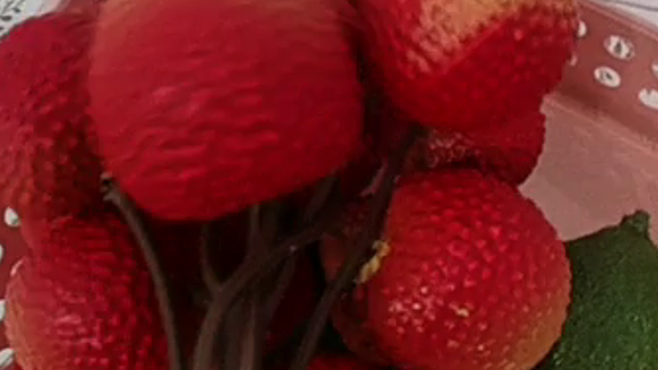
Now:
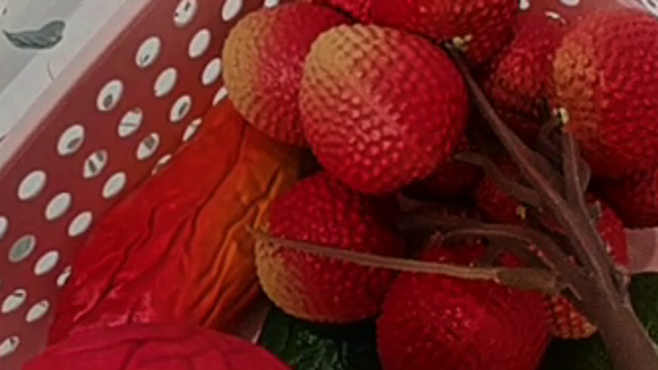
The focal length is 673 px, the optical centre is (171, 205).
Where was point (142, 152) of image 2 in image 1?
hidden
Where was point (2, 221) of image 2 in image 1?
out of view
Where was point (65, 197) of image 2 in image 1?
out of view
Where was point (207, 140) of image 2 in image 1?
hidden
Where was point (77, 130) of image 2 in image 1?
out of view
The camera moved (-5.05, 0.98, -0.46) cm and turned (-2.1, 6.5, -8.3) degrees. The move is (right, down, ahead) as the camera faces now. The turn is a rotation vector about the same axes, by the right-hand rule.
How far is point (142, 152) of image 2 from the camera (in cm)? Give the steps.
In image 1: hidden, so can't triangulate
Depth ~ 19.2 cm
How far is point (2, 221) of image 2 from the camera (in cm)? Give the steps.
In image 1: out of view, so can't triangulate
Depth ~ 16.3 cm
